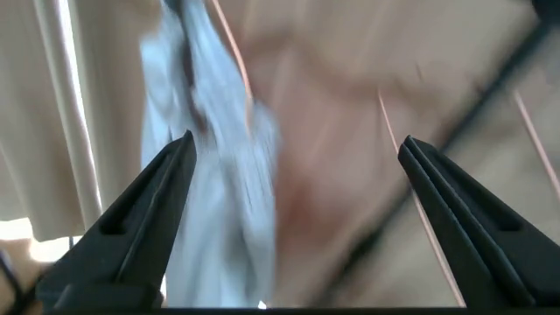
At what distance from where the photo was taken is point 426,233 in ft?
2.024

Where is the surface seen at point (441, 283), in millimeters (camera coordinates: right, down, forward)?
(434, 338, 749)

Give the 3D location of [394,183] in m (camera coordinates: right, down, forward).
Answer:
(0.219, 0.049, 0.537)

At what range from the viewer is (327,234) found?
2.139 feet

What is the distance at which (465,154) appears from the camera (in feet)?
1.599

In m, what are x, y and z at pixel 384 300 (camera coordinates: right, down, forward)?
(0.311, 0.422, 0.829)

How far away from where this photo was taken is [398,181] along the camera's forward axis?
0.533 metres

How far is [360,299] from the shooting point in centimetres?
82.5

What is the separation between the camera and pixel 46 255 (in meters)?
0.875

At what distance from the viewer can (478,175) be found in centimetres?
51.0

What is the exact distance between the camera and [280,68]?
0.415 metres

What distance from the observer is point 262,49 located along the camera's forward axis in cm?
39.9
